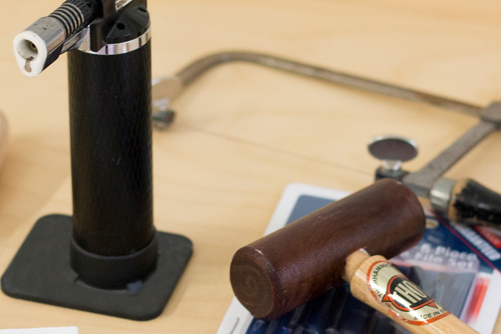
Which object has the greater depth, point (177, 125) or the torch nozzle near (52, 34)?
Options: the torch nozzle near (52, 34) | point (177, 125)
point (177, 125)
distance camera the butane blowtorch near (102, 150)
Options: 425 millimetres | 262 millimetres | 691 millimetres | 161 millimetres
691 millimetres
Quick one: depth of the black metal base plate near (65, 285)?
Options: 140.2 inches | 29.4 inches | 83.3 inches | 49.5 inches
29.4 inches
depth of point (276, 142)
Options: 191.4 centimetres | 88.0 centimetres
88.0 centimetres
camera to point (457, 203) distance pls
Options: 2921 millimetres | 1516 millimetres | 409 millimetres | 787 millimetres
787 millimetres
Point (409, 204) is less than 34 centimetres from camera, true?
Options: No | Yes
No
